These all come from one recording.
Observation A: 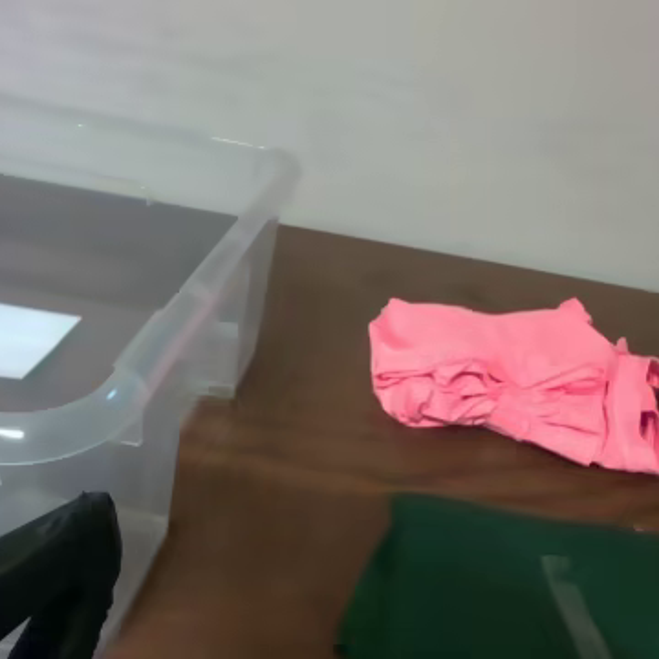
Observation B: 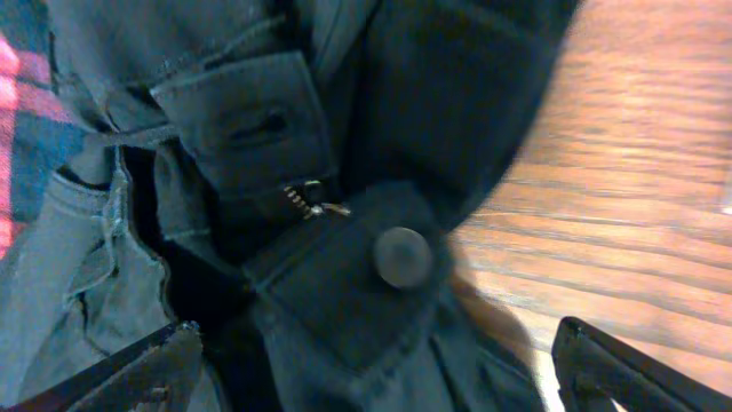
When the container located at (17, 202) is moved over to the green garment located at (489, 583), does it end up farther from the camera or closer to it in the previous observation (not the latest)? closer
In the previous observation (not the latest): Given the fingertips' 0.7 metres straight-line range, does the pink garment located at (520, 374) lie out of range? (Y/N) N
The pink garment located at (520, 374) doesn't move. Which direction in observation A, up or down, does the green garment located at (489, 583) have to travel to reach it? up
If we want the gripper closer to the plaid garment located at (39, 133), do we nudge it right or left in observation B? left
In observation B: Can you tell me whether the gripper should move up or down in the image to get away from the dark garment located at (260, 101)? down
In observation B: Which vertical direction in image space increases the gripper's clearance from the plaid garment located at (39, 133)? down
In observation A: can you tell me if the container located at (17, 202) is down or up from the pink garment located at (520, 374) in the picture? up
